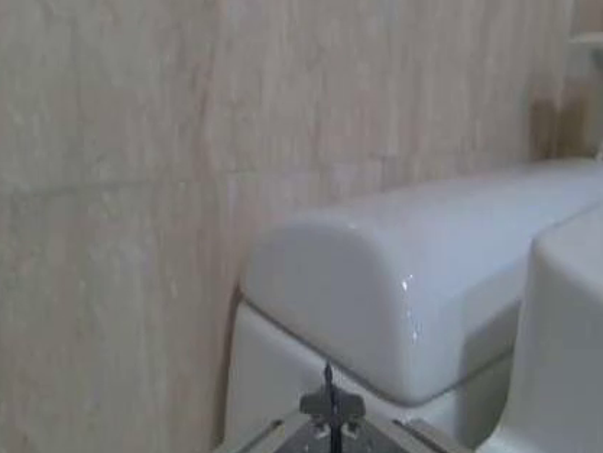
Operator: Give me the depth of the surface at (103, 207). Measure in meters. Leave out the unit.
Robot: 0.291
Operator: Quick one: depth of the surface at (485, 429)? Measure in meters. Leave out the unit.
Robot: 0.270
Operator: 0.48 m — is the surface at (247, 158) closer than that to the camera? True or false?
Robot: true
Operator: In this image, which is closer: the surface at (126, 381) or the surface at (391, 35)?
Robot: surface at (126, 381)
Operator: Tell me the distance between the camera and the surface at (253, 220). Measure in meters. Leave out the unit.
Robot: 0.375
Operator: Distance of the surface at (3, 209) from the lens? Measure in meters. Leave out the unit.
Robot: 0.257
